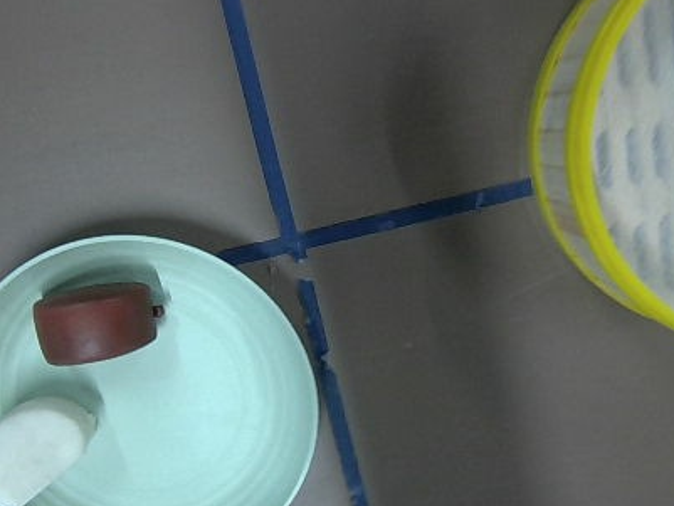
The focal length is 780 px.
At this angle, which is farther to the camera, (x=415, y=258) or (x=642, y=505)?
(x=642, y=505)

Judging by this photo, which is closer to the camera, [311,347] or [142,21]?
[142,21]

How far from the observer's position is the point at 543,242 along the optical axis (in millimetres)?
446

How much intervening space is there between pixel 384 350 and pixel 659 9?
0.23m

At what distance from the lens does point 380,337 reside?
44.9cm

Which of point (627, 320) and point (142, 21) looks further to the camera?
point (627, 320)

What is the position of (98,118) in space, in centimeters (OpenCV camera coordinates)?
(-12.8, -7.2, 41.6)

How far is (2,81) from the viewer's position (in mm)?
409

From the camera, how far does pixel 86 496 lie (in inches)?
17.56

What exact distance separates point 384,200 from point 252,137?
3.14 inches

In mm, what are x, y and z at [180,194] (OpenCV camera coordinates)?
(-86, -32, 426)

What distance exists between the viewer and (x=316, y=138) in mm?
426

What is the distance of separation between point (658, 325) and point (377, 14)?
0.782 feet

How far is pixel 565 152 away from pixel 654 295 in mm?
100

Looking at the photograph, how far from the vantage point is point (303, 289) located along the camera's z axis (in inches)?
17.34

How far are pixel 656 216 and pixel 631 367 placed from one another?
9.7 cm

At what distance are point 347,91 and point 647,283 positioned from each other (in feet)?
0.62

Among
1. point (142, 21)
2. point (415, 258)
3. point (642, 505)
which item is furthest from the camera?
point (642, 505)

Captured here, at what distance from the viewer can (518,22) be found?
423 mm

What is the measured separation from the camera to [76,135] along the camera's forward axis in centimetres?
41.7

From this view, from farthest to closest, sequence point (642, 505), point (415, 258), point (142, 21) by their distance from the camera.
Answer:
point (642, 505) → point (415, 258) → point (142, 21)

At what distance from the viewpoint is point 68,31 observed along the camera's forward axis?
40.7 cm

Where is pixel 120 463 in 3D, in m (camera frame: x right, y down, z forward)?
(-0.127, 0.123, 0.447)
